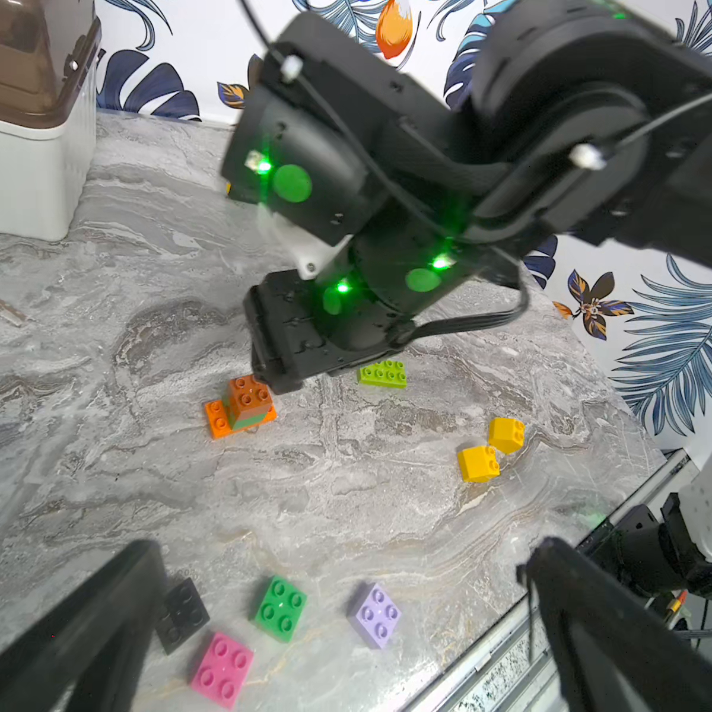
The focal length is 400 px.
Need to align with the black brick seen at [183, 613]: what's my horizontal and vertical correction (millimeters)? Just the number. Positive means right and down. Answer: -118, 203
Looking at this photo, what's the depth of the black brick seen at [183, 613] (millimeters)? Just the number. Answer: 282
